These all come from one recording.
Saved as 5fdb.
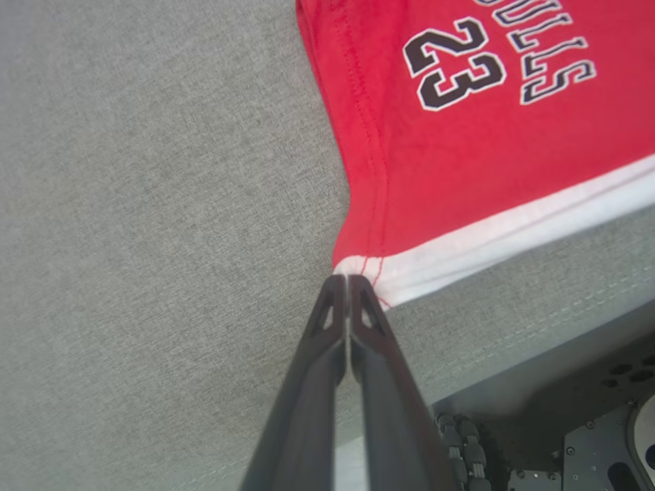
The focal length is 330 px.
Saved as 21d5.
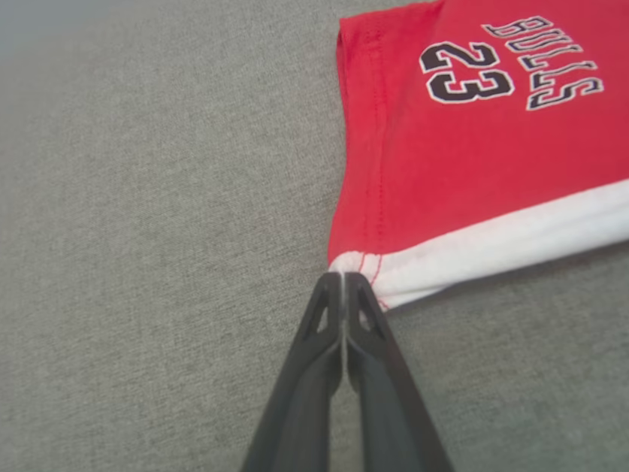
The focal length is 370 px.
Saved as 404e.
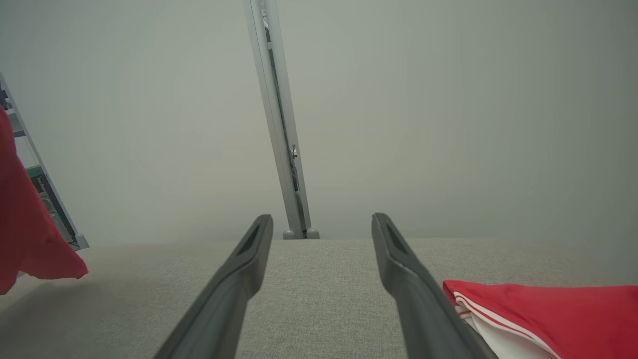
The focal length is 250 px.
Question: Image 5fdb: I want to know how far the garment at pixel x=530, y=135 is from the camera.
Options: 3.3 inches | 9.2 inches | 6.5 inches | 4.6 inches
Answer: 4.6 inches

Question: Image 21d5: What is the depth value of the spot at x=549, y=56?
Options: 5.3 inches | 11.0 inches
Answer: 5.3 inches

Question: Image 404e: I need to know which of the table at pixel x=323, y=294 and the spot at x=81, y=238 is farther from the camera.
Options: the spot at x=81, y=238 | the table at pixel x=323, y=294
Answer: the spot at x=81, y=238

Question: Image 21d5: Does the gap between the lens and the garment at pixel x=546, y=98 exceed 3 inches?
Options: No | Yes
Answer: Yes

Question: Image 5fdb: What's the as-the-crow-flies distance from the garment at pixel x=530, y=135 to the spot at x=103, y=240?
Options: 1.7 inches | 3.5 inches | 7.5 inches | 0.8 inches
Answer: 7.5 inches

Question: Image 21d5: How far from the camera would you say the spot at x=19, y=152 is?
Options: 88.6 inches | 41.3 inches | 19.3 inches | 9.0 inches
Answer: 9.0 inches

